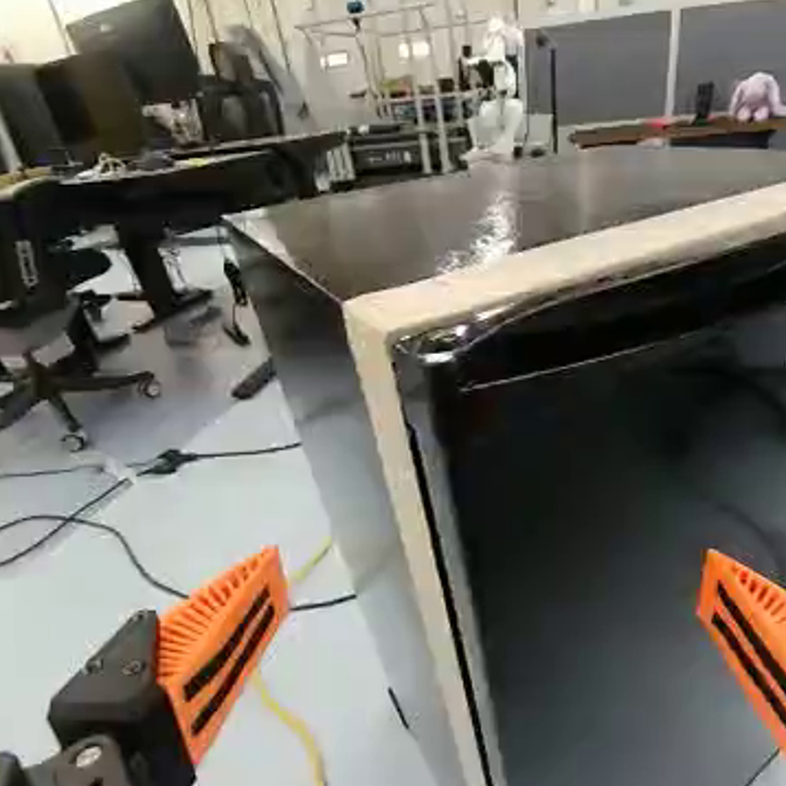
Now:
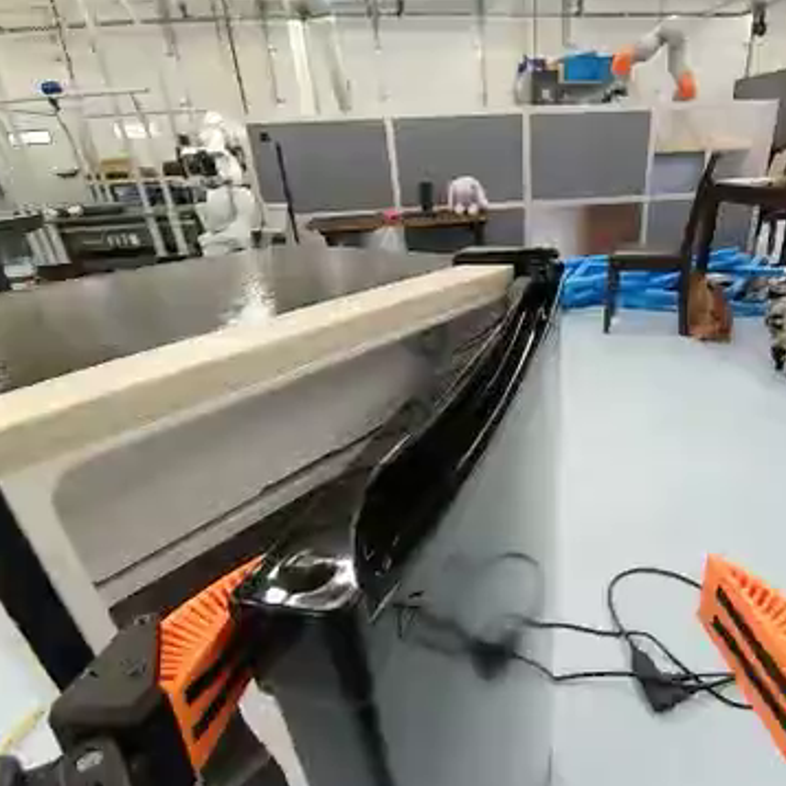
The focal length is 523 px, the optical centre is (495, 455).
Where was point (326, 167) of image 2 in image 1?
[600, 72]
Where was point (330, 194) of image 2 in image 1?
[599, 102]
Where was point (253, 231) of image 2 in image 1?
[516, 146]
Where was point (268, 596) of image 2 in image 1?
moved
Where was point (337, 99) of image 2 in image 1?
out of view
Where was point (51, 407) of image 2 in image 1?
[496, 289]
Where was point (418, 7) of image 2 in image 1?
out of view
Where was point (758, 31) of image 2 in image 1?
out of view
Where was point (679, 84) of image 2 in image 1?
out of view
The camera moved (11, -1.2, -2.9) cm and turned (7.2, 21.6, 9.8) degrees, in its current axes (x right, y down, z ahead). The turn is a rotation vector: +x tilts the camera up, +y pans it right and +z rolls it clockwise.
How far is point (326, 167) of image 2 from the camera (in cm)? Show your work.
Same point in image 1: (600, 72)
Lens distortion: small
Corrected for the turn = (600, 72) rotated by (-7.2, -21.6, -9.8) degrees = (343, 164)
Shift in x = 343 - 326 = 17 px
Pixels from centre = 343 - 495 = -152 px
Depth = (focal length × move right - pixels from centre × move ahead) / shift = (523 × 11 - (-152) × (-2.9)) / 17 = (5753 - 440.8) / 17 = 5312.2 / 17 = 312.5 cm
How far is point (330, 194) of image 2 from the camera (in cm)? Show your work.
Same point in image 1: (599, 102)
Lens distortion: small
Corrected for the turn = (599, 102) rotated by (-7.2, -21.6, -9.8) degrees = (347, 191)
Shift in x = 347 - 330 = 17 px
Pixels from centre = 347 - 495 = -148 px
Depth = (focal length × move right - pixels from centre × move ahead) / shift = (523 × 11 - (-148) × (-2.9)) / 17 = (5753 - 429.2) / 17 = 5323.8 / 17 = 313.2 cm
